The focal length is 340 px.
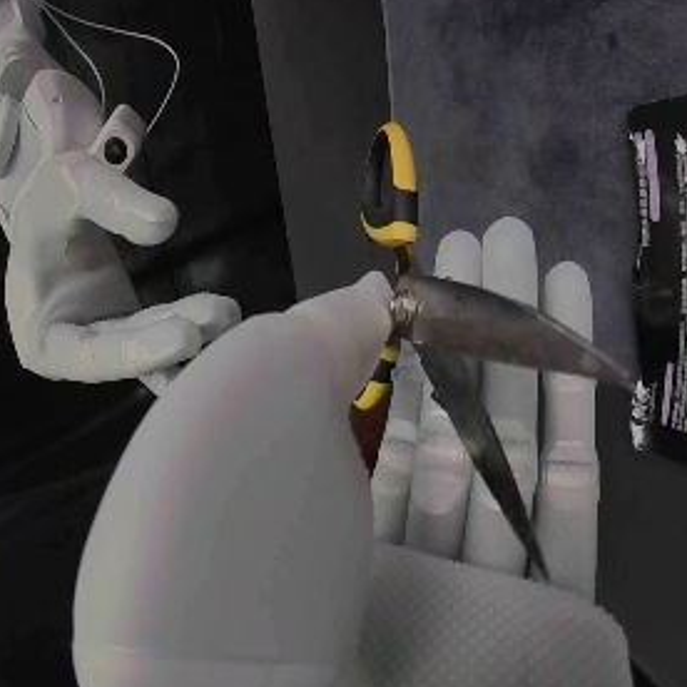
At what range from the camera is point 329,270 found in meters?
0.517

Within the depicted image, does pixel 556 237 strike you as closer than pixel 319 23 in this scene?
Yes

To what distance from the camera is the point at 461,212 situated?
0.235 meters

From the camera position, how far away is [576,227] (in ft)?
0.509

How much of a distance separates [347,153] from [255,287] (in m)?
0.961

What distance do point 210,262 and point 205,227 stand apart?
107 mm

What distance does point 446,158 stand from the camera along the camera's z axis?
23.3 centimetres

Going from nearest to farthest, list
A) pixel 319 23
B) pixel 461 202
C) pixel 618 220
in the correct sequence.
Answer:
pixel 618 220 < pixel 461 202 < pixel 319 23

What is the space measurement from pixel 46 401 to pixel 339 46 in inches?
58.68

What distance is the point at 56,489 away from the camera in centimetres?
89.6

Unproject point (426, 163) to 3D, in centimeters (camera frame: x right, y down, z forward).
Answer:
(6.7, -11.7, 25.4)

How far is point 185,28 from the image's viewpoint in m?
0.887

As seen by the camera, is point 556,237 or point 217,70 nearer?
point 556,237

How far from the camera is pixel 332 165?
1.375 feet

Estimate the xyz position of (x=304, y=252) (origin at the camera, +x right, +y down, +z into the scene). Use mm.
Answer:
(-70, -134, 609)

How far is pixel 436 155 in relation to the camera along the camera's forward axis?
0.793ft

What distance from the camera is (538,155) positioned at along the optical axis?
165 millimetres

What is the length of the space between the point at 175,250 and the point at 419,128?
1.132 meters

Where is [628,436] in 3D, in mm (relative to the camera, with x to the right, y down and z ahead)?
(161, 38, 146)

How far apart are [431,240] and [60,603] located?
1.046 metres

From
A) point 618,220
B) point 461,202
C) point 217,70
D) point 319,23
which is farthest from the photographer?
point 217,70

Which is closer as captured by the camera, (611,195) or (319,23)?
(611,195)

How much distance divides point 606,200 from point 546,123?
0.048 m
